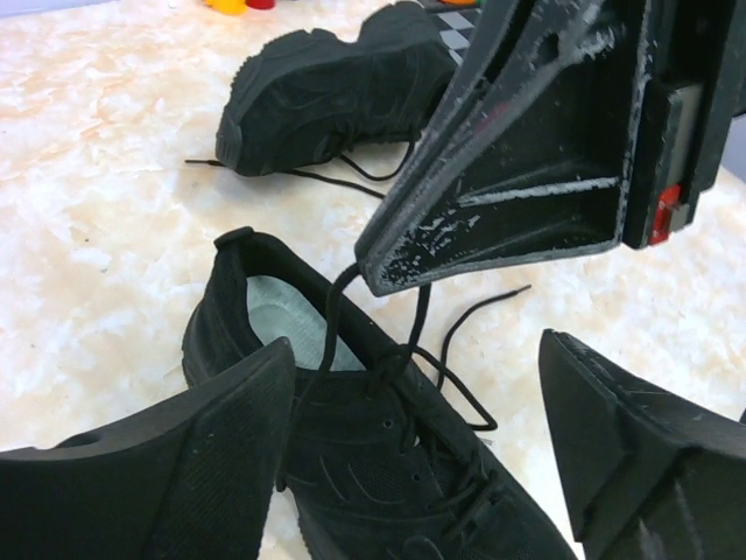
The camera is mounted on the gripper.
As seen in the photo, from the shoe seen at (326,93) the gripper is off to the right.
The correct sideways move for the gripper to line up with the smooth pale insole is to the left.
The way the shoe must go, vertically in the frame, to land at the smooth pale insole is down.
